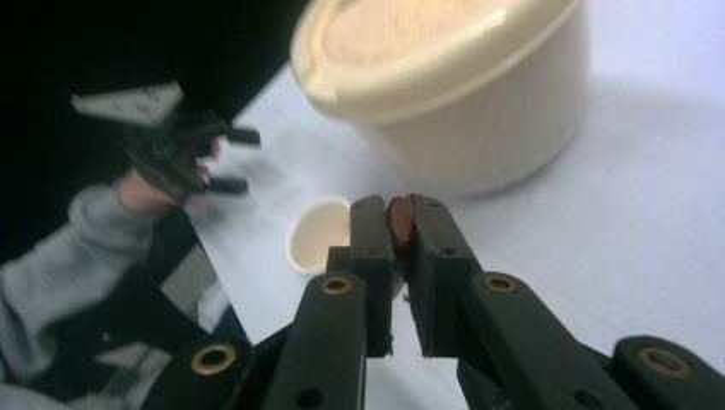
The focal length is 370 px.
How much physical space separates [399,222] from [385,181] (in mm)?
271

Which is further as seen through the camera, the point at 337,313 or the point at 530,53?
the point at 530,53

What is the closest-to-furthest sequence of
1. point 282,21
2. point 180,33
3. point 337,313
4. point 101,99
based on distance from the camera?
point 337,313 → point 101,99 → point 180,33 → point 282,21

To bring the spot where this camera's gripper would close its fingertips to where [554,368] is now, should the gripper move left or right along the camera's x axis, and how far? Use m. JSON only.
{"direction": "right", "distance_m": 0.018}

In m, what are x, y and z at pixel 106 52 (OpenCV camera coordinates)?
(-0.672, -0.402, 0.972)

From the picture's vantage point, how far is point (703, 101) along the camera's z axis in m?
0.248

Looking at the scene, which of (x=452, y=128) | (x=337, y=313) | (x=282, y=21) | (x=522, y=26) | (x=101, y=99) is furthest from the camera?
(x=282, y=21)

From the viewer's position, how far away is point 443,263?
76mm

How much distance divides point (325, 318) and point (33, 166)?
1.262 m

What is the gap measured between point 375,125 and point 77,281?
1.475 ft

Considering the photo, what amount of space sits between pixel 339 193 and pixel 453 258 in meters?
0.326

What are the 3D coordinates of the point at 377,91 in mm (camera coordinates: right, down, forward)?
(8, -60, 197)

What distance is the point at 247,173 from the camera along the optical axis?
51.3 centimetres

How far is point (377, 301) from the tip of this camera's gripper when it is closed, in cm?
3.6

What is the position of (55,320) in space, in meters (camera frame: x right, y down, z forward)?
(-0.378, 0.143, 0.455)

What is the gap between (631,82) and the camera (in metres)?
0.283

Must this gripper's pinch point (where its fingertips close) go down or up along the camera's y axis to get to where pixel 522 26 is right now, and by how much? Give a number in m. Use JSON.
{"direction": "up", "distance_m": 0.089}

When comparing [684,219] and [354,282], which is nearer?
[354,282]

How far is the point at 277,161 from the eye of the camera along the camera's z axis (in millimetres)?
489

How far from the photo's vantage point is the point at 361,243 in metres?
0.084

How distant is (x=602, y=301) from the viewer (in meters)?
0.221

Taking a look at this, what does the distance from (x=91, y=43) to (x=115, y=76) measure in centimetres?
8.9

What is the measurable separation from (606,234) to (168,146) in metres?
0.415

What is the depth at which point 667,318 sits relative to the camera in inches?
7.93

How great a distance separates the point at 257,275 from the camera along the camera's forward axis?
396 millimetres

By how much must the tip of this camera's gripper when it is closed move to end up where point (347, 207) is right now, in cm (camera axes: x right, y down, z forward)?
(-1.9, -0.4, 16.5)

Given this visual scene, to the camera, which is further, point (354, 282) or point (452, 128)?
point (452, 128)
